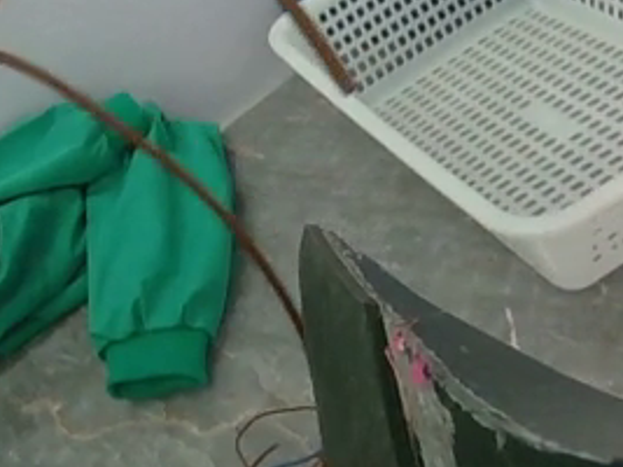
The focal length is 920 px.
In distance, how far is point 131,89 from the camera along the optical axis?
0.872 meters

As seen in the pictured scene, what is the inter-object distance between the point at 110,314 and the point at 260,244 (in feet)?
0.447

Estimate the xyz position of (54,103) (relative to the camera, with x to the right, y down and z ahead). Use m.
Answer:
(-0.241, -0.121, 0.830)

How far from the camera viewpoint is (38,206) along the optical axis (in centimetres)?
73.2

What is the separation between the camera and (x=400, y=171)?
73.0 centimetres

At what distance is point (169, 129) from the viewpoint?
791mm

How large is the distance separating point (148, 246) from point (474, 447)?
62.2cm

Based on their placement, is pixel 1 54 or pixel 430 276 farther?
pixel 1 54

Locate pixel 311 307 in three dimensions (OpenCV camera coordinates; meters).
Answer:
(0.000, 0.011, 0.142)

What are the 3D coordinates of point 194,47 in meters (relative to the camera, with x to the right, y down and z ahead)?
(-0.116, -0.184, 0.891)

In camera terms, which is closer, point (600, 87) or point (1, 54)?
point (600, 87)

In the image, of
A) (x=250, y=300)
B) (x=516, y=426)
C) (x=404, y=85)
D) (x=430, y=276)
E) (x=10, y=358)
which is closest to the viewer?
(x=516, y=426)

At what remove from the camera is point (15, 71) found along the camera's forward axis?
31.28 inches

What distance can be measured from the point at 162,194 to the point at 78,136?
9.8cm

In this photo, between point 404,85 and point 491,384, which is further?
point 404,85

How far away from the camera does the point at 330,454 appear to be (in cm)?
13.2

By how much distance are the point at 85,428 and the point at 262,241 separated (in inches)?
7.70

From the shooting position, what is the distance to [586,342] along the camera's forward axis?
573 mm

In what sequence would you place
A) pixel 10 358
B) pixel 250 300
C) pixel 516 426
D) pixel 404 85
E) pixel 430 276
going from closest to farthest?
pixel 516 426
pixel 430 276
pixel 250 300
pixel 10 358
pixel 404 85

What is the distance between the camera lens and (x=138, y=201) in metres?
0.719

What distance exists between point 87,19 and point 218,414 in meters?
0.395

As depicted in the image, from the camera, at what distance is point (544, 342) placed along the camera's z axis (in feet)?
1.916

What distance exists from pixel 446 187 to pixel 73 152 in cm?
34.2
